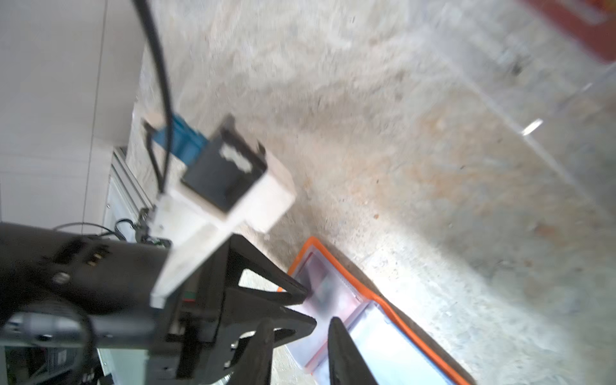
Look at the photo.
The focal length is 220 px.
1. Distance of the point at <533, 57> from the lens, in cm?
11.6 cm
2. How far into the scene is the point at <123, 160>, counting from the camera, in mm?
476 mm
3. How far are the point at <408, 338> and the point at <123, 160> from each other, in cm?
59.5 cm
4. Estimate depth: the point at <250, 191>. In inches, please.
3.8 in
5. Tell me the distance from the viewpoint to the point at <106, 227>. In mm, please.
558 mm
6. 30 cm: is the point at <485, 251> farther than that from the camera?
no
